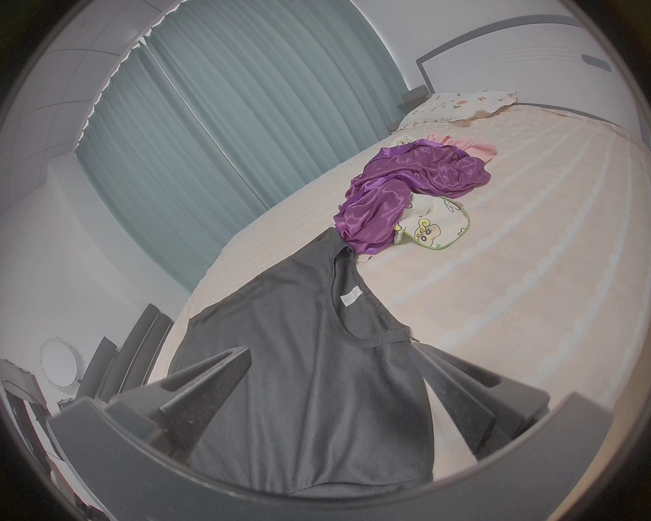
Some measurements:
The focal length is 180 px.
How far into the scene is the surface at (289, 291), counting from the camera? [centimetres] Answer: 32.1 cm
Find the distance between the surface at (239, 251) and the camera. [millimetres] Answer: 828 mm
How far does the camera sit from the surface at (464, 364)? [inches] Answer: 2.2 in
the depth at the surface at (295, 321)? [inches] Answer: 10.2 in
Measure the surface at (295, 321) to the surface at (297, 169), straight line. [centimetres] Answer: 146.5 cm
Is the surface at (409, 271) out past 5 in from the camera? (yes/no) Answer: yes
